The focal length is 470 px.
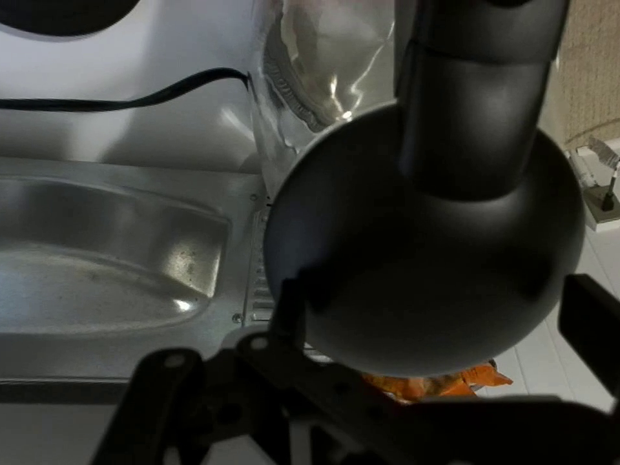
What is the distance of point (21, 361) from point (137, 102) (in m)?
0.177

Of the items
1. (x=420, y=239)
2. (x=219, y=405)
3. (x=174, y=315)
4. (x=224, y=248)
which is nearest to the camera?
(x=219, y=405)

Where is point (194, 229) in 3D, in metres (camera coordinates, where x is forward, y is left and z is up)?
(0.314, 0.075, 0.002)

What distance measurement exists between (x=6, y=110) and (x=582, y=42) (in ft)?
3.941

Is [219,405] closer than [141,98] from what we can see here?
Yes

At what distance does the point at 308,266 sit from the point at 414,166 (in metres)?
0.046

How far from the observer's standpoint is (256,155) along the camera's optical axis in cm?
36.5

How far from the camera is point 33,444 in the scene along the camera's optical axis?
10.02 inches

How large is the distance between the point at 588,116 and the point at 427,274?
1.360 metres

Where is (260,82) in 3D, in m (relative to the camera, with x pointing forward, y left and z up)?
(0.304, 0.031, 0.095)

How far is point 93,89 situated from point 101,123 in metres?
0.025

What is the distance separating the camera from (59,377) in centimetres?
24.8

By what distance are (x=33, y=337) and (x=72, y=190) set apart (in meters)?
0.096

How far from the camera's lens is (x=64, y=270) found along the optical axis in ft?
0.905

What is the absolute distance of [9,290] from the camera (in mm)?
271

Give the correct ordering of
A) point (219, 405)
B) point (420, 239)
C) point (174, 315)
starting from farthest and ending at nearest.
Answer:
point (174, 315) → point (420, 239) → point (219, 405)

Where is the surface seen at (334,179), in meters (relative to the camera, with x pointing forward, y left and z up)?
(0.141, -0.008, 0.016)

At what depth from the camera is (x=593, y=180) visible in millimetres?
1187

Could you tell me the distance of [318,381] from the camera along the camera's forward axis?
0.302ft

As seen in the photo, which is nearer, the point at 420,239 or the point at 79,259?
the point at 420,239

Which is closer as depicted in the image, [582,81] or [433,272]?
[433,272]

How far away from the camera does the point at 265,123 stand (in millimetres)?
330

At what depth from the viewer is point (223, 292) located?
0.287m
